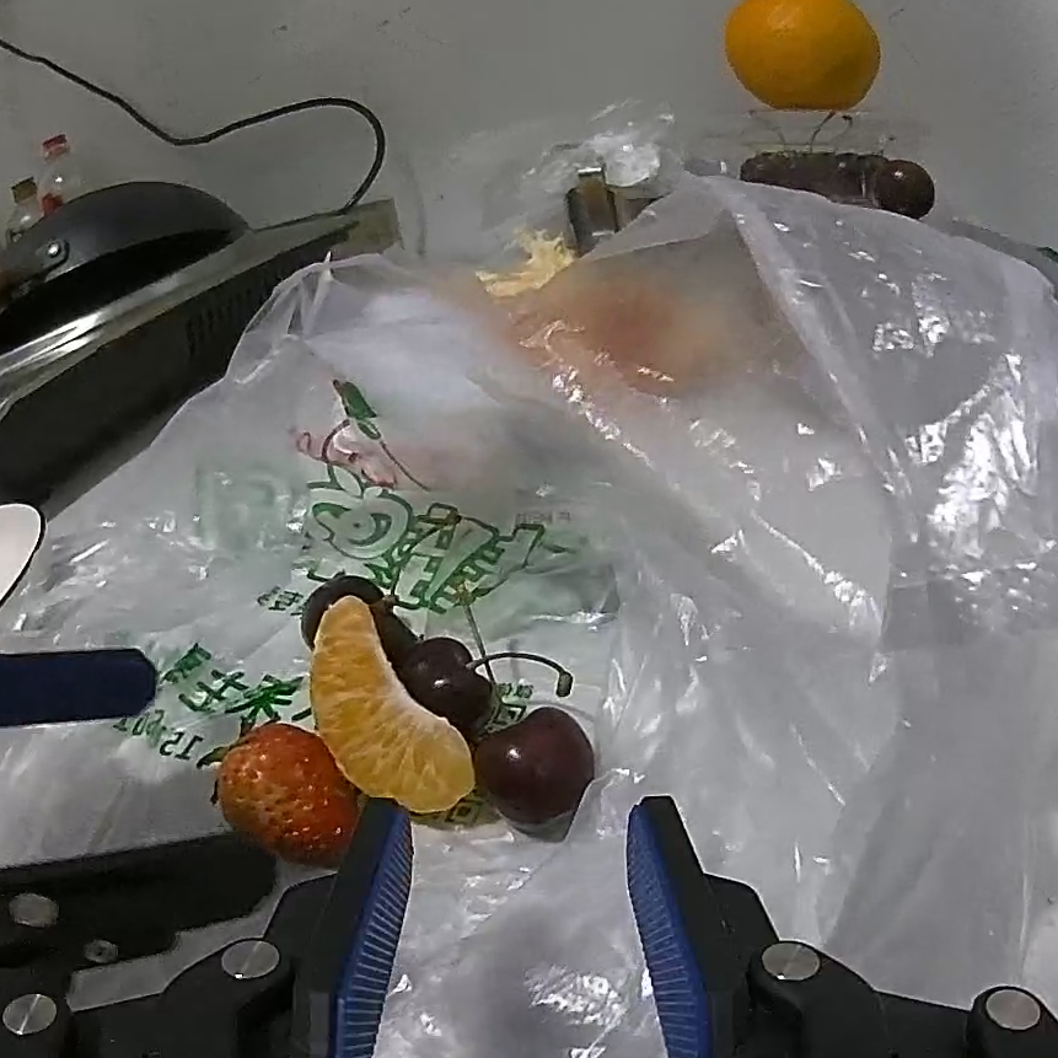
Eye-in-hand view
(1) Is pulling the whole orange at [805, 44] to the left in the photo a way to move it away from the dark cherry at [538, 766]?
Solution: No
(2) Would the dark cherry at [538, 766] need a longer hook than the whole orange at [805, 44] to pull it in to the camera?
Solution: No
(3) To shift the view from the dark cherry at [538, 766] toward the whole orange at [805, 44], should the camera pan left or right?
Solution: Right
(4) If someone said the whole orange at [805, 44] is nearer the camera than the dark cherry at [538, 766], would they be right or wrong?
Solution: Wrong
